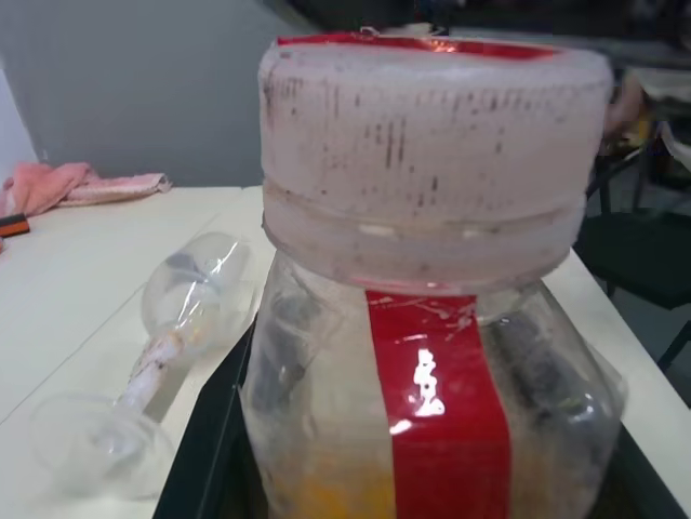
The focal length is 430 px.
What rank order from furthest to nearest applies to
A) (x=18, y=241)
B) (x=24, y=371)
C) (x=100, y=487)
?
(x=18, y=241)
(x=24, y=371)
(x=100, y=487)

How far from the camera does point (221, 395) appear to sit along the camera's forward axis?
0.217 feet

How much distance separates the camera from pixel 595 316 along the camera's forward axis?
32.6 centimetres

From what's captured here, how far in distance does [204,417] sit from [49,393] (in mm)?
282

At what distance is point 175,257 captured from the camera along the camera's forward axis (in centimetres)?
32.0

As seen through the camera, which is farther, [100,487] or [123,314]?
[123,314]

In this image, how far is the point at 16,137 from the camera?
2.498ft

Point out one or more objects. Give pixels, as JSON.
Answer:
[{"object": "wine glass", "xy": [161, 351]}]

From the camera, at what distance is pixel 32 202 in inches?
24.42

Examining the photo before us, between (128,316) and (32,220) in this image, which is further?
(32,220)

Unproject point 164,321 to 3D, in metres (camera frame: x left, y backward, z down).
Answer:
(0.124, -0.291, 0.043)

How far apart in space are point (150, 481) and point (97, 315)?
0.657ft

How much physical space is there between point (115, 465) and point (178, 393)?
5.4cm

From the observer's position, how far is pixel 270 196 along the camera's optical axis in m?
0.062

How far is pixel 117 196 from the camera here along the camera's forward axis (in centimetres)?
65.5

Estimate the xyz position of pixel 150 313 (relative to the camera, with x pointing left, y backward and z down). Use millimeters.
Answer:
(135, -296, 37)

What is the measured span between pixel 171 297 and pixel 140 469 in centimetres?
11.7

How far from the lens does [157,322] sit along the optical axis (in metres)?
0.291
